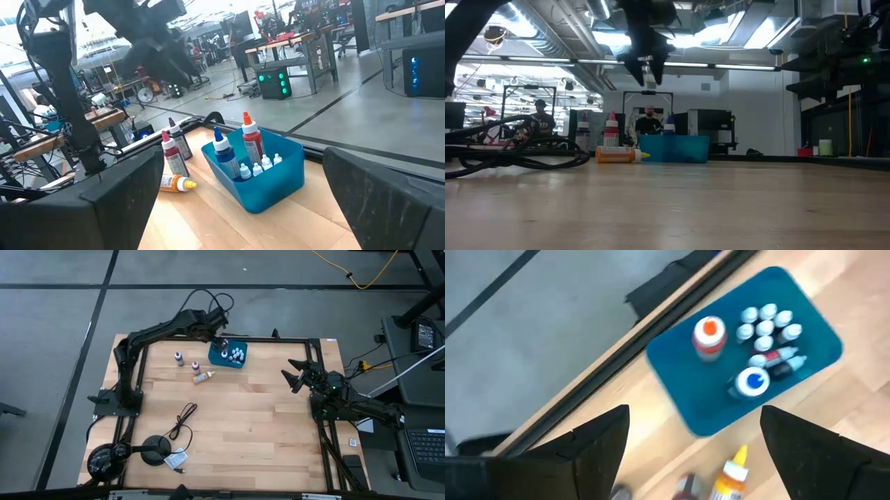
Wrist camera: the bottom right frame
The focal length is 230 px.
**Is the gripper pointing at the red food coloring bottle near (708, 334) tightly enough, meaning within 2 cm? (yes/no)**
No.

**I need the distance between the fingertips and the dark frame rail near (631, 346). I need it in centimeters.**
22.6

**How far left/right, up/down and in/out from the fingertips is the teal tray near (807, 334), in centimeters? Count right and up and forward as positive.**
(15.1, 1.3, 16.8)

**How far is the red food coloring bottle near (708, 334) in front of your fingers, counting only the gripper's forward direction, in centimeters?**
12.7

